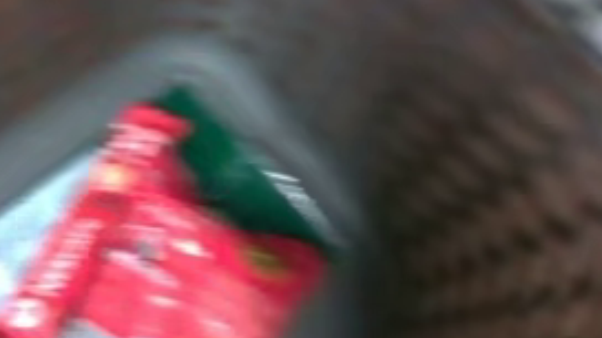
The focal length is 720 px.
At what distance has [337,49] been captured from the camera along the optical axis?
1.230ft

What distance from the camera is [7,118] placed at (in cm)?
38.6

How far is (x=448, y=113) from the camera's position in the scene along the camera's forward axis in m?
0.345

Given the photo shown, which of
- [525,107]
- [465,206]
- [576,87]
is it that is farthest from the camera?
[465,206]

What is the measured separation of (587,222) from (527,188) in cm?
3.6

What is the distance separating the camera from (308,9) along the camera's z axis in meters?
0.371

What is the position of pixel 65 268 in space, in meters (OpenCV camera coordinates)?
(-0.120, 0.051, 0.357)

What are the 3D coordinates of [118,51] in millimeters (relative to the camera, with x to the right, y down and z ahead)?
(-109, -70, 421)

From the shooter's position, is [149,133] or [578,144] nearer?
[578,144]

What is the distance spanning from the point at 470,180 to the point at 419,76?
0.188 ft

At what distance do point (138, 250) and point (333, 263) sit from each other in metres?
0.121

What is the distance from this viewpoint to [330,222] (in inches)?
17.06

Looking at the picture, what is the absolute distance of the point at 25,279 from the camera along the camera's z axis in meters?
0.359

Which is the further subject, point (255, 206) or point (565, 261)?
point (255, 206)

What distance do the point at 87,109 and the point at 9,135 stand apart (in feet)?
0.154

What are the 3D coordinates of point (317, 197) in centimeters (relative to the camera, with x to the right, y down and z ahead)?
(0.9, 1.7, 43.7)

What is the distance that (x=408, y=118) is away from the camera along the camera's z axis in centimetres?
36.7

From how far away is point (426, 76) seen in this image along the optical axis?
339 mm

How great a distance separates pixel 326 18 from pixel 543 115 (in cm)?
12.0

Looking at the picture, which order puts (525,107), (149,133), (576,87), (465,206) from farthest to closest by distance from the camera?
(149,133) > (465,206) > (525,107) > (576,87)

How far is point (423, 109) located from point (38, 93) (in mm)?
209

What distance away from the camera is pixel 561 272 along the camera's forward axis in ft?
0.982

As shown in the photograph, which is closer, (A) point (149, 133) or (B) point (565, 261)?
(B) point (565, 261)
